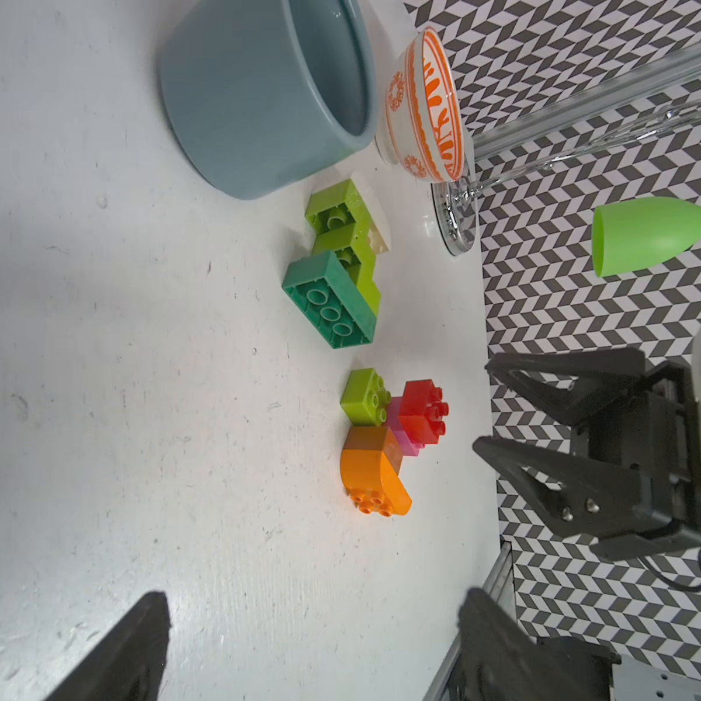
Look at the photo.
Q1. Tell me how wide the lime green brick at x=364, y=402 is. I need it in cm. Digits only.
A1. 3.7

